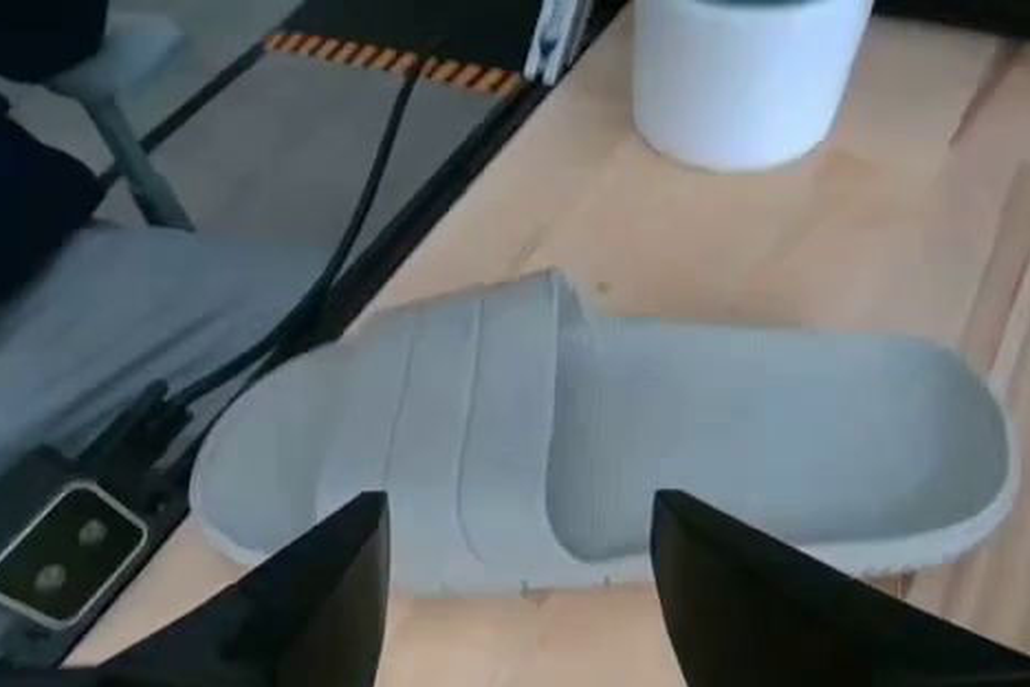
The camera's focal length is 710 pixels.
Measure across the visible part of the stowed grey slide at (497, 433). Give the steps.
Real size ≈ 25.6 cm
Opposite edges: (203, 448), (1001, 409)
Apparent size = sqrt((1001 - 203)^2 + (448 - 409)^2) = 799 px
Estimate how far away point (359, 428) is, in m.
0.215
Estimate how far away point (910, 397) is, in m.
0.221
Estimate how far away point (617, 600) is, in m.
0.229
